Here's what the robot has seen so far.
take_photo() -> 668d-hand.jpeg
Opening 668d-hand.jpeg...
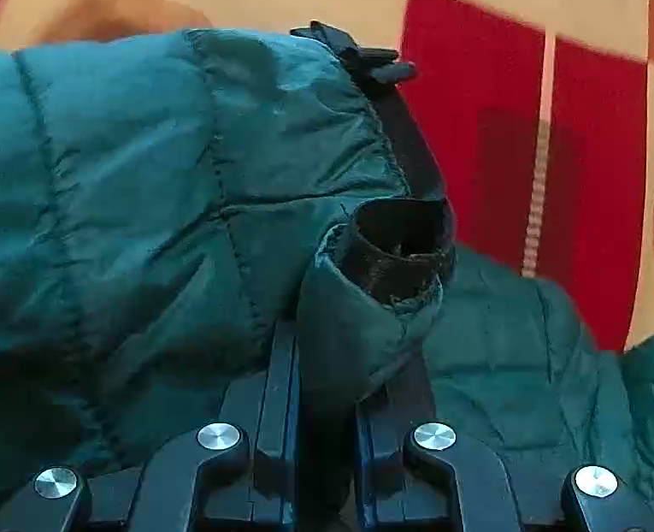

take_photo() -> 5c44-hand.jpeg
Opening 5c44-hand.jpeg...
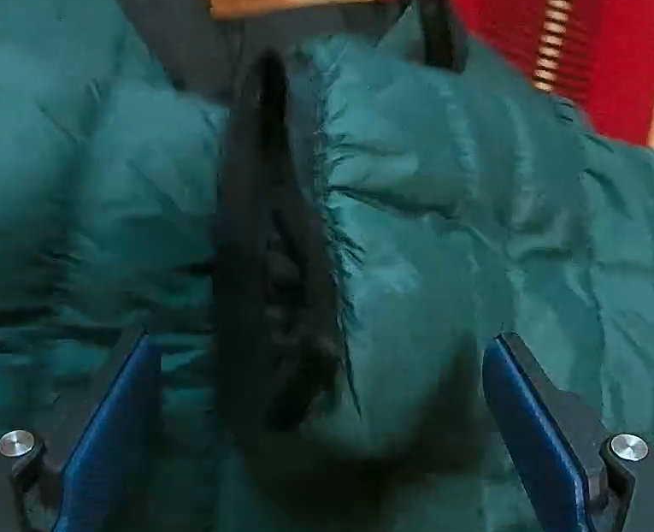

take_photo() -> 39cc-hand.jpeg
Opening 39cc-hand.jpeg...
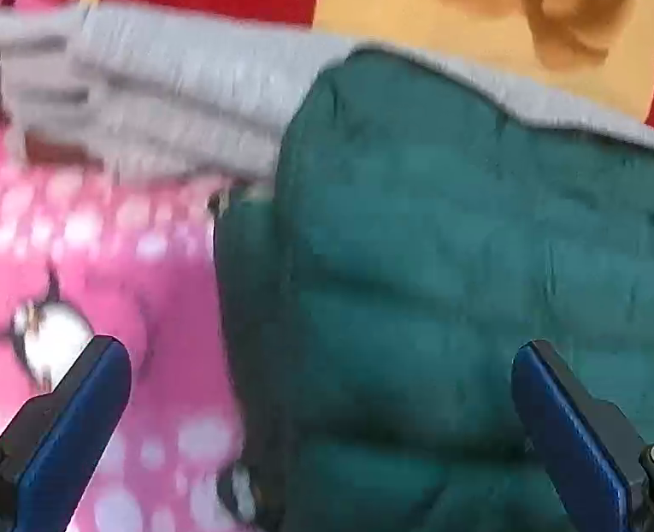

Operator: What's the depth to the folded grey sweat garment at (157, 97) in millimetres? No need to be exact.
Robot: ~220 mm
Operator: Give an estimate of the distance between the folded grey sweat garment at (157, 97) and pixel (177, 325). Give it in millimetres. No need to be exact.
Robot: ~102 mm
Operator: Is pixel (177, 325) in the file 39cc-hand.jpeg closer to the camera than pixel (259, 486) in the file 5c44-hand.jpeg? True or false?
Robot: False
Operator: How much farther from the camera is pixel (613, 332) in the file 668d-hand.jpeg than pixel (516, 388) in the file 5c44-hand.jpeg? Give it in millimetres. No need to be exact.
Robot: 333 mm
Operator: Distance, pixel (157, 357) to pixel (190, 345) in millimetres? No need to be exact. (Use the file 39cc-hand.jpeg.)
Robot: ~14 mm
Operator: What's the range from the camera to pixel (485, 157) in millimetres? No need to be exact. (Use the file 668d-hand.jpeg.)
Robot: ~365 mm
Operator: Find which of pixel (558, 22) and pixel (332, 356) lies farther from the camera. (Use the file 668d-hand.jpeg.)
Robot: Pixel (558, 22)
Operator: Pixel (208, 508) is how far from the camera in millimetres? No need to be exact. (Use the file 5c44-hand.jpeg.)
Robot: ~124 mm
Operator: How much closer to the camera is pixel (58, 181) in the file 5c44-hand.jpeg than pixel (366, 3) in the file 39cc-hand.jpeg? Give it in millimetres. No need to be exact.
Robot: 159 mm
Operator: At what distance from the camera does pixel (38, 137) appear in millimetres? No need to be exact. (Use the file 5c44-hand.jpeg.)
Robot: ~134 mm
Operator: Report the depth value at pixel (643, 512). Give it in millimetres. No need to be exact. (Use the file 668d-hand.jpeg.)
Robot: ~60 mm
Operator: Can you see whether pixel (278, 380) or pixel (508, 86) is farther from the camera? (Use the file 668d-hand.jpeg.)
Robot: Pixel (508, 86)
